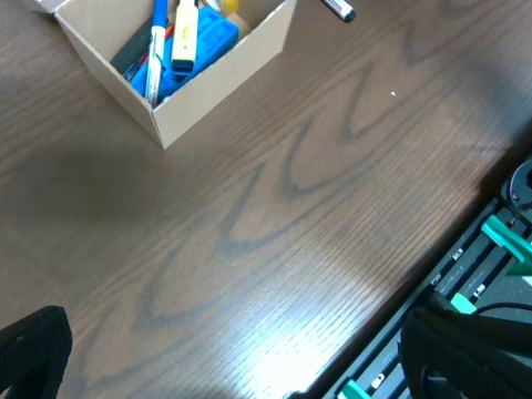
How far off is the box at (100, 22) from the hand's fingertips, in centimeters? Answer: about 38.3 cm
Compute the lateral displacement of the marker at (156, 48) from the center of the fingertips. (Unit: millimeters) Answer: left by 81 mm
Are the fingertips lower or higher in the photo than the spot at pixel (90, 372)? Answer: higher
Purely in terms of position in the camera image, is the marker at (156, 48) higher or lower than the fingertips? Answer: higher
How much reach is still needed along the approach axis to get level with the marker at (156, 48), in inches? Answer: about 13.7 in
